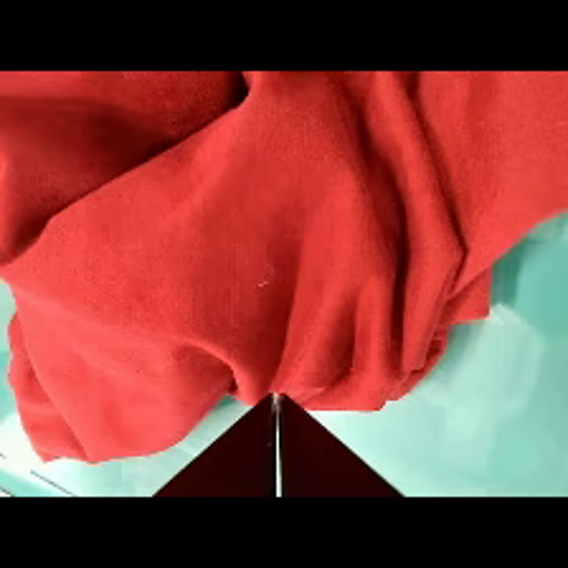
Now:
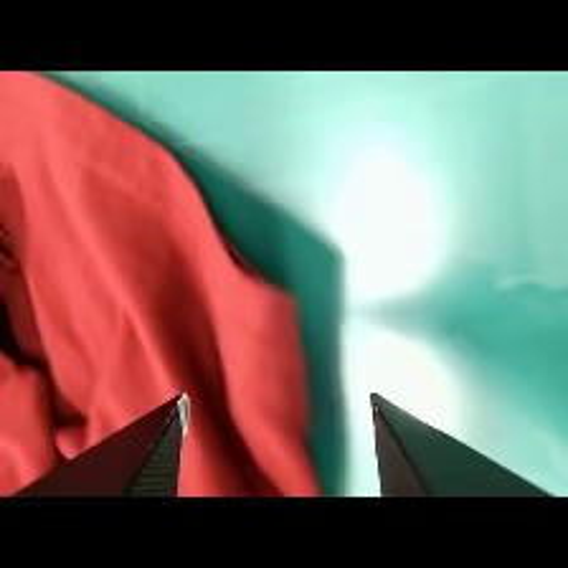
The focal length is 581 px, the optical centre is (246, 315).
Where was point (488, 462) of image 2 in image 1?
on the gripper
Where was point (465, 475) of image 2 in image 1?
on the gripper
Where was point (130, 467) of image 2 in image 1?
on the gripper
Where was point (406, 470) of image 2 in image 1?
on the gripper
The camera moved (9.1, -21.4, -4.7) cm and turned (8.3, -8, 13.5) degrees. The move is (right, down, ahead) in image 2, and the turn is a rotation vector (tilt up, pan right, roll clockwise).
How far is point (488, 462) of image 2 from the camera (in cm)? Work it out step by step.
In image 1: it moves with the camera, so can't triangulate
Depth by eye ≈ 11.6 cm
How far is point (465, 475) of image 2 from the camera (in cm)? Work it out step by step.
In image 1: it moves with the camera, so can't triangulate
Depth by eye ≈ 11.1 cm
